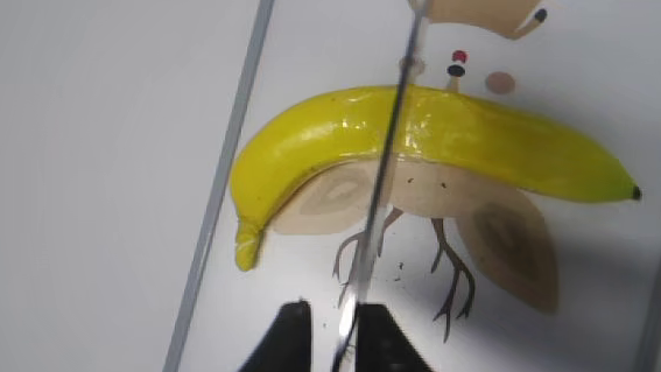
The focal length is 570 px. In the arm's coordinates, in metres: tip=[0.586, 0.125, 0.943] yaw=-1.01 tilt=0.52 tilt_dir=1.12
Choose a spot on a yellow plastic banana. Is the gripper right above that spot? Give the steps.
Yellow plastic banana: pixel (524, 149)
Where the gripper would land: (426, 290)
Error right in the image ≈ 0.044 m
Error up in the image ≈ 0.062 m
Image right, in the arm's axes = (cos(yaw), sin(yaw)) = (cos(-1.01), sin(-1.01)) = (0.532, -0.847)
Image up, in the arm's axes = (-sin(yaw), cos(yaw)) = (0.847, 0.532)
Move = error right × image right + error up × image up = 0.044 × (0.532, -0.847) + 0.062 × (0.847, 0.532) = (0.076, -0.004) m
Target = tip + move = (0.586, 0.125) + (0.076, -0.004) = (0.662, 0.121) m
Distance to move = √(0.076² + (-0.004)²) = 0.076 m
Lined up (within 0.02 m)? 0.076 ≥ 0.02, so no
